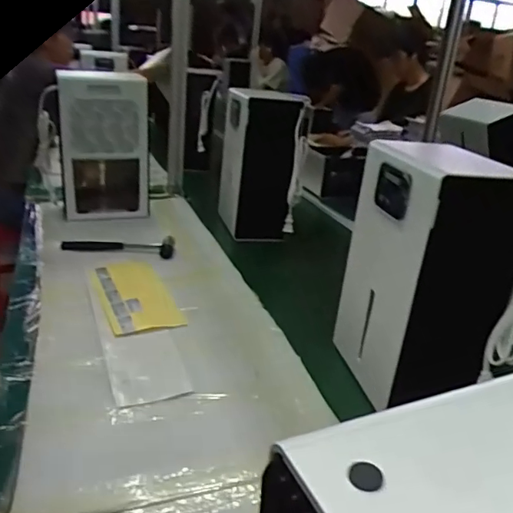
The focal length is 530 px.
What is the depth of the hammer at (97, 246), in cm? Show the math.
Edges: (60, 247), (174, 247)
True size across the line of sight: about 25.4 cm
Size in the image = 174 - 60 = 114 px
Distance from the camera = focal length * true size / size in the image = 530 * 25.4 / 114 = 118.1 cm
